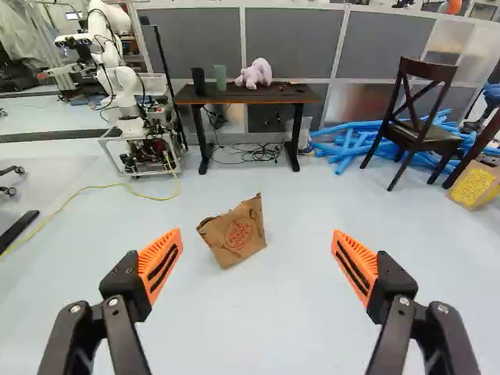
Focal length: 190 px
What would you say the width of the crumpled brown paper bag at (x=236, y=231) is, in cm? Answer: 32.2
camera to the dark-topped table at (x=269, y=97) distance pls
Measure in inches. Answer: 54.7
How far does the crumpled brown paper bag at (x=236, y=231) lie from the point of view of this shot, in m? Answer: 1.000
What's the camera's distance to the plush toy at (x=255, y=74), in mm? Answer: 1508
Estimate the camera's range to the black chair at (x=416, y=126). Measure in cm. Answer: 131.4
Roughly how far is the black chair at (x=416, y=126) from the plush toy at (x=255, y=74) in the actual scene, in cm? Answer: 126.2
